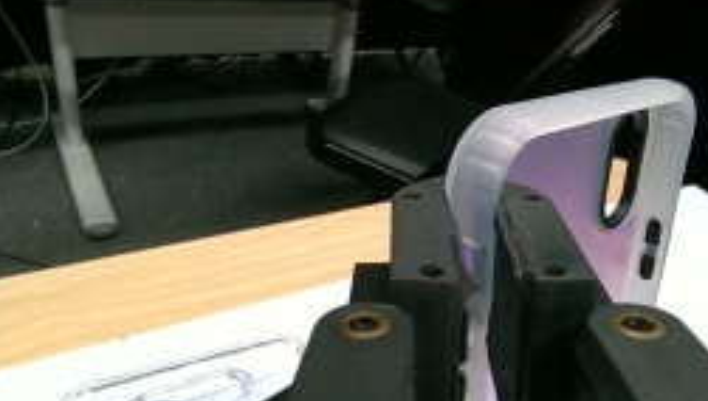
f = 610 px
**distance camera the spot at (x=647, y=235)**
0.18 meters

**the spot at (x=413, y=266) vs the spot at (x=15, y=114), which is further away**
the spot at (x=15, y=114)

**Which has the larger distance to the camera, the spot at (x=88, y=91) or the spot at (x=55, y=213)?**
the spot at (x=88, y=91)

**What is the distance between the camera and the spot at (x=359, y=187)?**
1.73 meters

